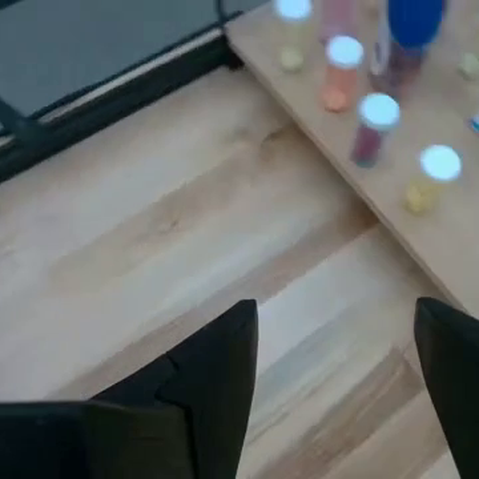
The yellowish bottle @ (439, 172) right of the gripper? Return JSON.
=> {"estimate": true}
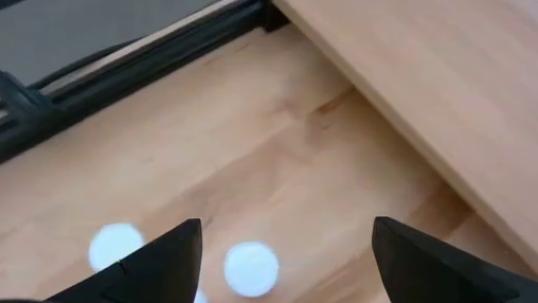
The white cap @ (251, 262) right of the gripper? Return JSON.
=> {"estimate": false}
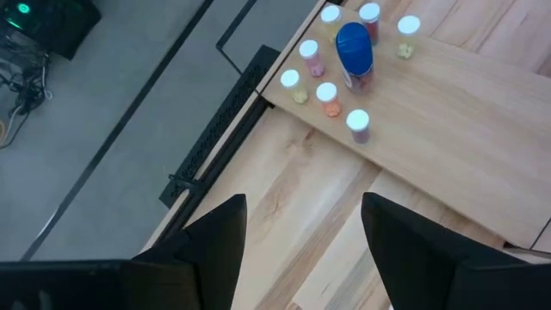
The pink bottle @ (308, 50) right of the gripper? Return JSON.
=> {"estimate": true}
